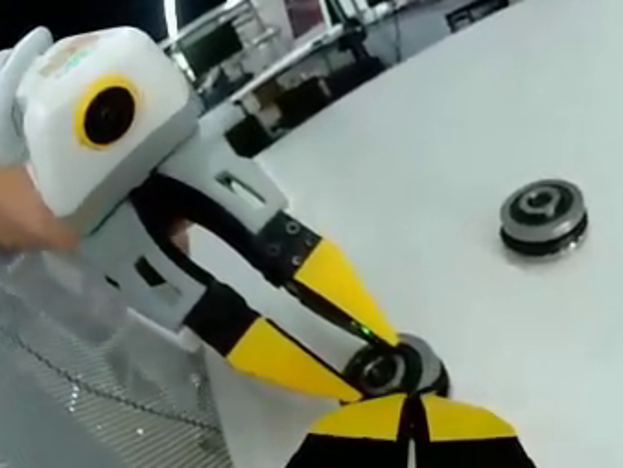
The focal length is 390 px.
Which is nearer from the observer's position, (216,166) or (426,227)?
(216,166)

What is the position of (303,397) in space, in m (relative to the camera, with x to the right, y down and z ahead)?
(-0.007, 0.077, 0.176)

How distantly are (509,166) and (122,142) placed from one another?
0.219 m

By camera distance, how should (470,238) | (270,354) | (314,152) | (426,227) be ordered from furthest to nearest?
(314,152) → (426,227) → (470,238) → (270,354)

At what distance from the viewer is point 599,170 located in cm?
17.1

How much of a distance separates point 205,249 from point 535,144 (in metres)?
0.329

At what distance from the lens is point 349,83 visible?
271.9 centimetres

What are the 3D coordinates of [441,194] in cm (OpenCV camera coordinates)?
(8.5, -2.6, 24.4)

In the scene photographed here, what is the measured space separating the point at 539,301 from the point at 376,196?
0.553ft

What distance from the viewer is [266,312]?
25.1 centimetres

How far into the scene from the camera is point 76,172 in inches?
4.26

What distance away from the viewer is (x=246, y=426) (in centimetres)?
18.0

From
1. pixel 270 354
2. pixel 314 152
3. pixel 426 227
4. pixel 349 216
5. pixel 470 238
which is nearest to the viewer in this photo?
pixel 270 354

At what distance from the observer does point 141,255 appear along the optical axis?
13.9cm

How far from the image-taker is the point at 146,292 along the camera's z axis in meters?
0.138

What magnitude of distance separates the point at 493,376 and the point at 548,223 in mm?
71

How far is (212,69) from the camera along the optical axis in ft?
11.009

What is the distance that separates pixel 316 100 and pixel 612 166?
3119 mm

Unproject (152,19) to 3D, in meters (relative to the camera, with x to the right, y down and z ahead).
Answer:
(-2.065, -2.419, 3.885)

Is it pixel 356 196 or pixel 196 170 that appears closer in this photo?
pixel 196 170

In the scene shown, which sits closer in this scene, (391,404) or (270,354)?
(391,404)

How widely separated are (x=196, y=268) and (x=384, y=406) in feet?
0.298

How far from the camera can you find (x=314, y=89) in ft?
9.943
